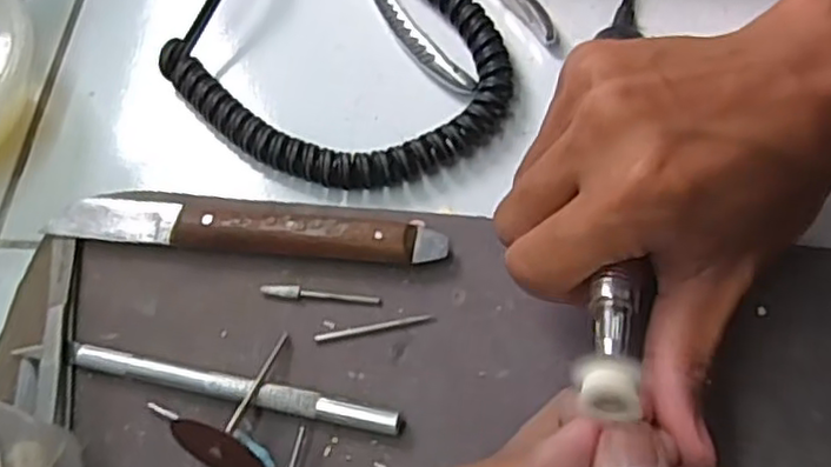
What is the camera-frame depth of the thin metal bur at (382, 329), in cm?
27.3
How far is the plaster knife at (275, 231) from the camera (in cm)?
29.0
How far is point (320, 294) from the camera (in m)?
0.278
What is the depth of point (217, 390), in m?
0.260
